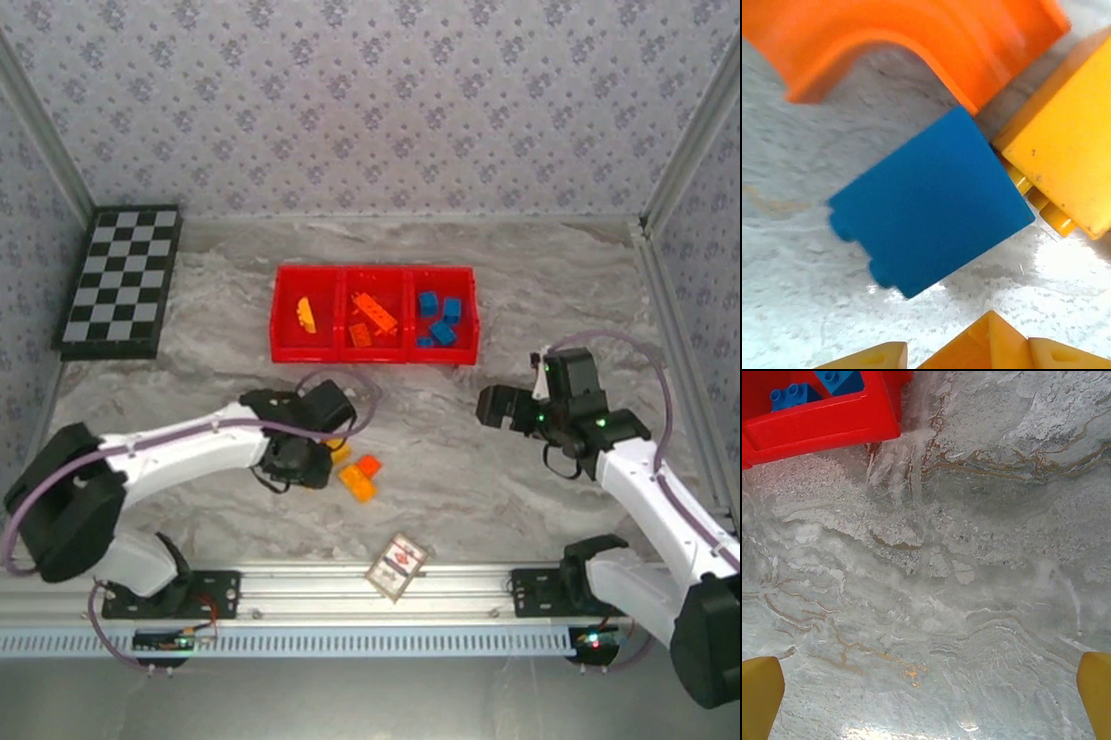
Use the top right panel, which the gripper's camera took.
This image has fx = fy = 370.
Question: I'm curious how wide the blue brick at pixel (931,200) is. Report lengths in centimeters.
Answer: 3.8cm

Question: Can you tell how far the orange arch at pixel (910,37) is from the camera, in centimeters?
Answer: 8.9cm

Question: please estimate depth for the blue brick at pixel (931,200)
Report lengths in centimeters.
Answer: 8.4cm

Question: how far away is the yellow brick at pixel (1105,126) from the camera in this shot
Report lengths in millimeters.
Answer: 80mm

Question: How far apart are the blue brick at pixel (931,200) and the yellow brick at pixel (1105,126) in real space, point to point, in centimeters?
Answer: 4.2cm

